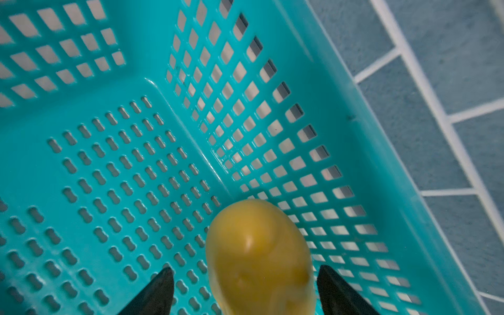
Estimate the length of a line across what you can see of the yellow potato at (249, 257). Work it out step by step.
Real span ≈ 6.2 cm
Edges: (206, 257), (311, 257)
Span in the image = 311 − 206 = 105 px
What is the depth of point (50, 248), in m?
0.11
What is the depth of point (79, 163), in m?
0.12
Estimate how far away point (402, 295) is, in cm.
9.2
